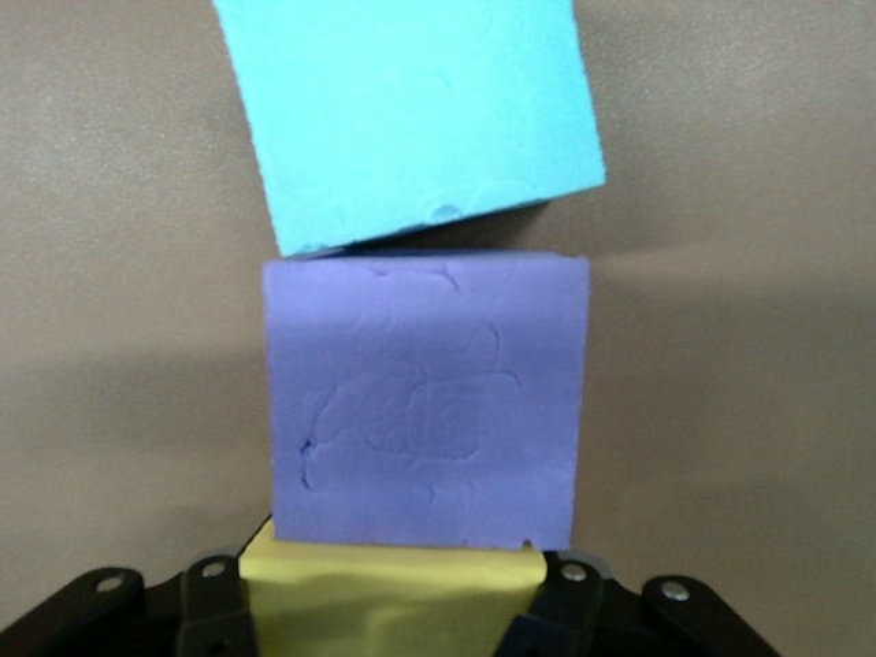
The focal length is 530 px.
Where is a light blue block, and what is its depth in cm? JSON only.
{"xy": [411, 117], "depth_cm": 9.5}
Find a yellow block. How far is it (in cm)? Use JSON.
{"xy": [390, 604], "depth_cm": 10.9}
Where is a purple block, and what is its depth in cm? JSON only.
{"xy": [424, 404], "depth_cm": 10.1}
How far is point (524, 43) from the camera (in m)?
0.093
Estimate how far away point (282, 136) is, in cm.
9.5
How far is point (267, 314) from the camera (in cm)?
10.1
